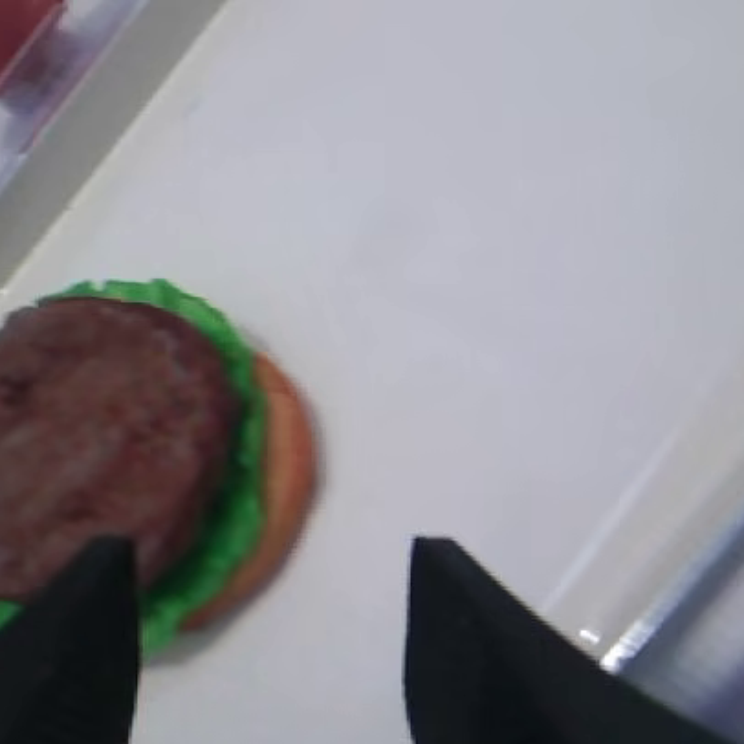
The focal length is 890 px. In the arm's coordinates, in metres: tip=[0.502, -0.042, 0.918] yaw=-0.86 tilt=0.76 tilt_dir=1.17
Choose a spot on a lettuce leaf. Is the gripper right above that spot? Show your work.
Lettuce leaf: pixel (233, 526)
Where the gripper would land: (459, 636)
Offset right in the image ≈ -0.055 m
Offset up in the image ≈ 0.029 m
Image right, in the arm's axes = (cos(yaw), sin(yaw)) = (cos(-0.86), sin(-0.86)) = (0.652, -0.758)
Image up, in the arm's axes = (-sin(yaw), cos(yaw)) = (0.758, 0.652)
Move = offset right × image right + offset up × image up = -0.055 × (0.652, -0.758) + 0.029 × (0.758, 0.652) = (-0.014, 0.061) m
Goal = tip + move = (0.502, -0.042) + (-0.014, 0.061) = (0.488, 0.019) m
Distance to move = √((-0.014)² + 0.061²) = 0.063 m
Lined up (within 0.02 m)? 0.063 ≥ 0.02, so no
